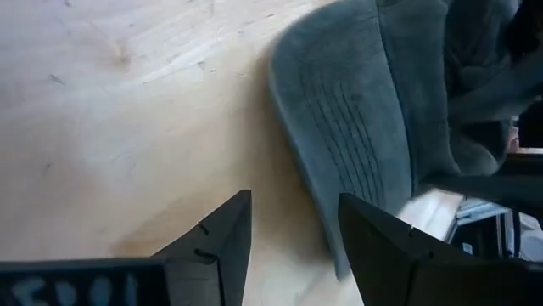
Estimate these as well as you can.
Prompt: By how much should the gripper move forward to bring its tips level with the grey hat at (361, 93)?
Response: 1.7 inches.

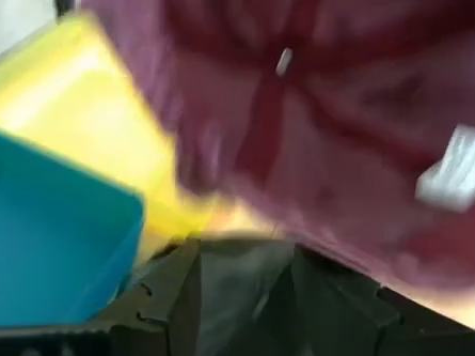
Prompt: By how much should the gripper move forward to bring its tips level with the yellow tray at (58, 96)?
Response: 12.4 inches.

